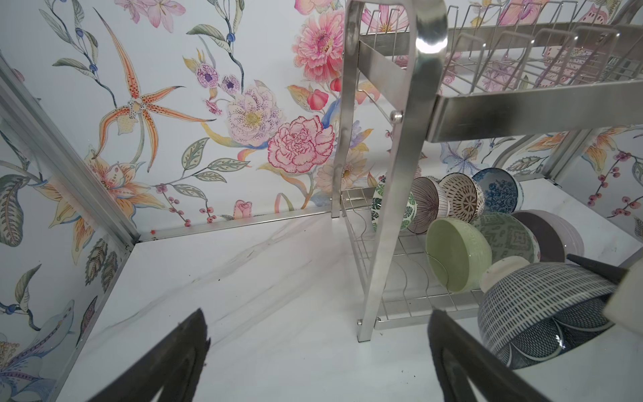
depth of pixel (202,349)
3.6 inches

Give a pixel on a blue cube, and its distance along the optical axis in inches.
no blue cube visible

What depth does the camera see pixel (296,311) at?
16.0 inches

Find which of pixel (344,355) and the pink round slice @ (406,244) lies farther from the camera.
no pink round slice in view

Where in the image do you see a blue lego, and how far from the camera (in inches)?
not in the image

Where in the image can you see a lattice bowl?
(465,197)

